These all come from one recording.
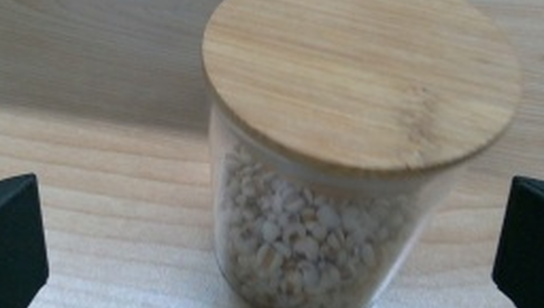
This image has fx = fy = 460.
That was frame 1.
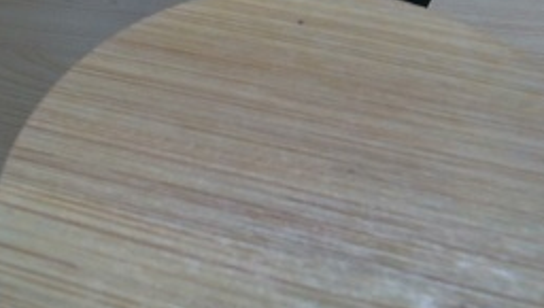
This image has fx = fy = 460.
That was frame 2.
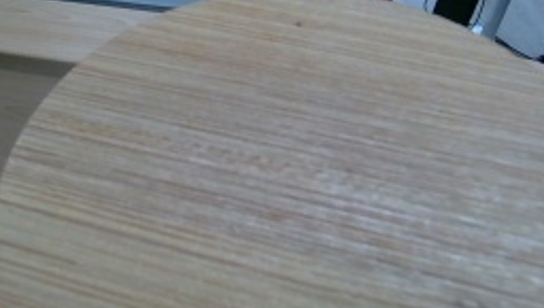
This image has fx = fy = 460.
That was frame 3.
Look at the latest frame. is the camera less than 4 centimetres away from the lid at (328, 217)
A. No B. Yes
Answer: A
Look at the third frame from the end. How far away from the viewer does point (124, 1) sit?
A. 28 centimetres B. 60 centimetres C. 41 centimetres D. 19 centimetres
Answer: A
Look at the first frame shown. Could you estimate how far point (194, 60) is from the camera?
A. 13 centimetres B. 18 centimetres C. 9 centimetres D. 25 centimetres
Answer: D
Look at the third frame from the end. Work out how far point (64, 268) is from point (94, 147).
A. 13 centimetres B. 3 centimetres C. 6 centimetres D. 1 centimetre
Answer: C
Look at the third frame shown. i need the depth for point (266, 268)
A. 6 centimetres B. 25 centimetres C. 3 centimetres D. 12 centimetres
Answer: A
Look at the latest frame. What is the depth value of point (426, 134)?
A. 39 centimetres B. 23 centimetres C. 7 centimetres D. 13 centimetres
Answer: C
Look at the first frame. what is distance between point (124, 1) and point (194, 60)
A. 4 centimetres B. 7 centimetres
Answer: B
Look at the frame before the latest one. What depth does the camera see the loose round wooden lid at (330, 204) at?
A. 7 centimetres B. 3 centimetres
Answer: A
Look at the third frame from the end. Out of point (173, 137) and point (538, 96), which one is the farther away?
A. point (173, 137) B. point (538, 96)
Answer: B
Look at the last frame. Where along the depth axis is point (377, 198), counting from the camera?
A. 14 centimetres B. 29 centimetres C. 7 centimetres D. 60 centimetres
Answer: C
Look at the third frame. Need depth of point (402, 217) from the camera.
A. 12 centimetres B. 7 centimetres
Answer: B
